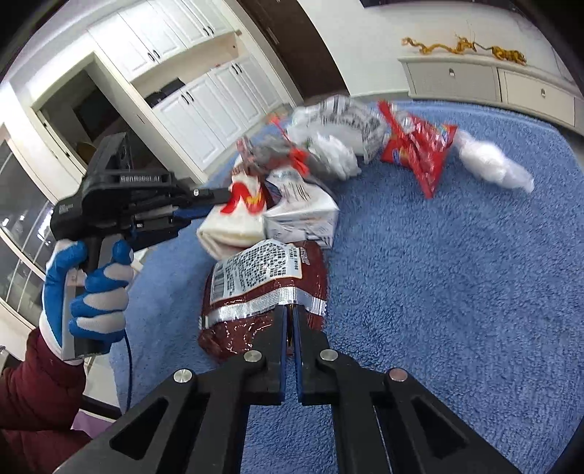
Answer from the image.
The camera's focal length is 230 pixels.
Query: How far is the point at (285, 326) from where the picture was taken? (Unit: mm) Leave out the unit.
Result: 102
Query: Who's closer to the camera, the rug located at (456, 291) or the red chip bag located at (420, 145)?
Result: rug
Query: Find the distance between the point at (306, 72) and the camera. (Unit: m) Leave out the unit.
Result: 1.966
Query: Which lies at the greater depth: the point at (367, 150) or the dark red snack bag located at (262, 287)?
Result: point at (367, 150)
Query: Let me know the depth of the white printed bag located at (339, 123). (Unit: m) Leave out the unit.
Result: 0.192
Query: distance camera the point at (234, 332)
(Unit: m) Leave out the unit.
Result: 0.132
